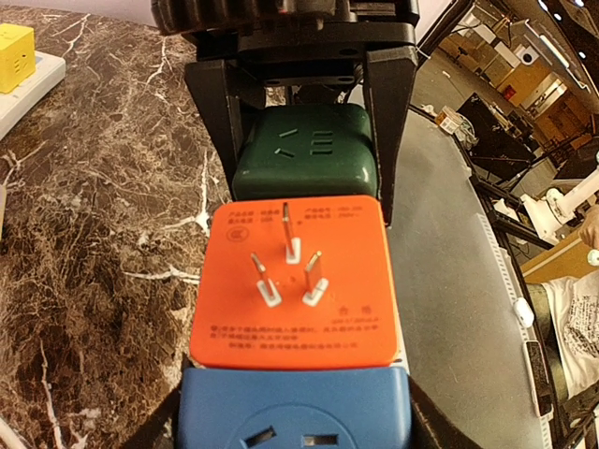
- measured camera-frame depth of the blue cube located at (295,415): 0.066 m
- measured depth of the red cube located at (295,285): 0.093 m
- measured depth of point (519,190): 2.934 m
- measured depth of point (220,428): 0.065 m
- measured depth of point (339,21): 0.104 m
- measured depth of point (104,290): 0.238 m
